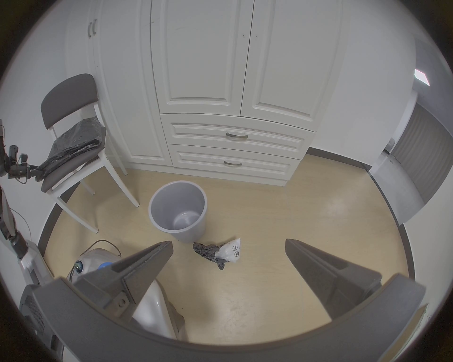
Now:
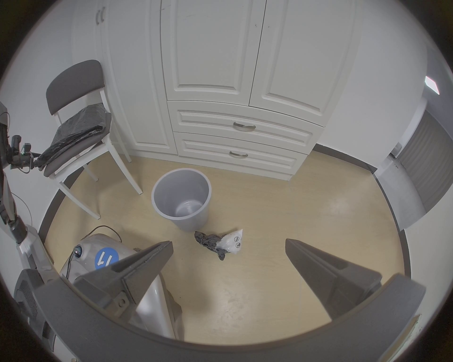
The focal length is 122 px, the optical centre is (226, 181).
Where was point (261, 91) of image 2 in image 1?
[251, 101]
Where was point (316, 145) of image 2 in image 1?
[309, 148]
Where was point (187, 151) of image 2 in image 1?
[182, 162]
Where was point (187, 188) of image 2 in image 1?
[183, 200]
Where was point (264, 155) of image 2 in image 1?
[258, 163]
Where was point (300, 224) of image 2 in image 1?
[298, 228]
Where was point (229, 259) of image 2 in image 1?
[228, 268]
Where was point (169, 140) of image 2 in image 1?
[164, 152]
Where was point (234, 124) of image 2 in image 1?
[227, 134]
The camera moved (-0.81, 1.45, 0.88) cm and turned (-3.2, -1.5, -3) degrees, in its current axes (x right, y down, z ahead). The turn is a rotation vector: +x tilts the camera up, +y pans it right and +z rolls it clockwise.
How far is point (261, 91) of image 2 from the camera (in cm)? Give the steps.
Same point in image 1: (251, 101)
Lens distortion: too large to triangulate
Estimated depth ≈ 42.8 cm
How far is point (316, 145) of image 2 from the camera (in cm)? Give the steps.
Same point in image 1: (309, 148)
Lens distortion: too large to triangulate
Estimated depth ≈ 108.6 cm
